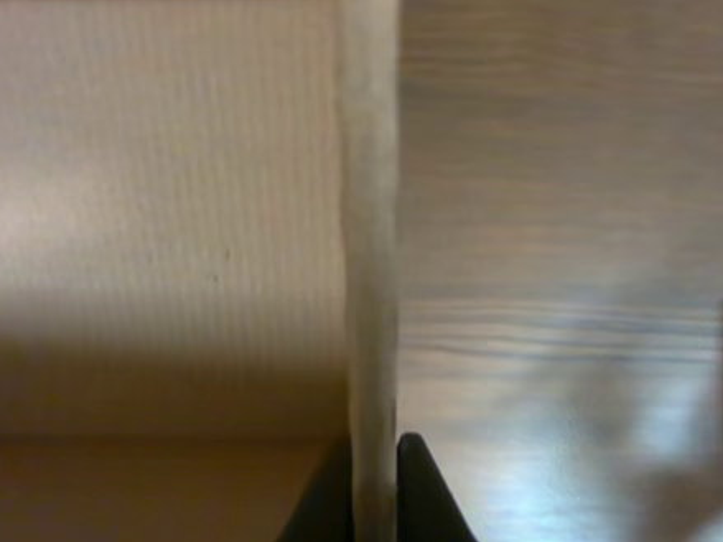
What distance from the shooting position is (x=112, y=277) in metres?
0.160

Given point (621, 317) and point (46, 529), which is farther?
point (621, 317)

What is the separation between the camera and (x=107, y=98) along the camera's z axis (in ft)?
0.473

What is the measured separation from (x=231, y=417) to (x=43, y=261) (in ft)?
0.238

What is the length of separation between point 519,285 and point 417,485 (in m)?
0.276

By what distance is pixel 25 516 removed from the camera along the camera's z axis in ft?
0.485

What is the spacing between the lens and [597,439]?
0.350 metres

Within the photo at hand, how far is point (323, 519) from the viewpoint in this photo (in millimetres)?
64

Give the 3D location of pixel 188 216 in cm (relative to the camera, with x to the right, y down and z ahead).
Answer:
(-4.9, -1.5, 15.4)

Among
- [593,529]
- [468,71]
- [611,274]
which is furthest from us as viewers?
[593,529]

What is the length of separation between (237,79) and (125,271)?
65 millimetres

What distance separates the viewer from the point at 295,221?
0.153 meters

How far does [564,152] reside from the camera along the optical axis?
0.322m

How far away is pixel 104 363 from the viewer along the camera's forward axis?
0.552 ft

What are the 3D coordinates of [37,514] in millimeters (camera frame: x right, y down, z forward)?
(-88, 66, 148)

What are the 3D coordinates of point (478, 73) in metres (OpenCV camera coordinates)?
(0.069, -0.117, 0.312)

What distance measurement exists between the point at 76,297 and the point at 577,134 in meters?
0.284

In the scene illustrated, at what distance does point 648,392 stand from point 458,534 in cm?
34.4

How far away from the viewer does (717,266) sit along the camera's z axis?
0.338 metres

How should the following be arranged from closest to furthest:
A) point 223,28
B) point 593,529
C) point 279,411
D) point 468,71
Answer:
point 223,28 → point 279,411 → point 468,71 → point 593,529

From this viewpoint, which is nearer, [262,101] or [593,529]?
[262,101]

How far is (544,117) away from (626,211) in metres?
0.080

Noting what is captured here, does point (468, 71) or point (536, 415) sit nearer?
point (468, 71)
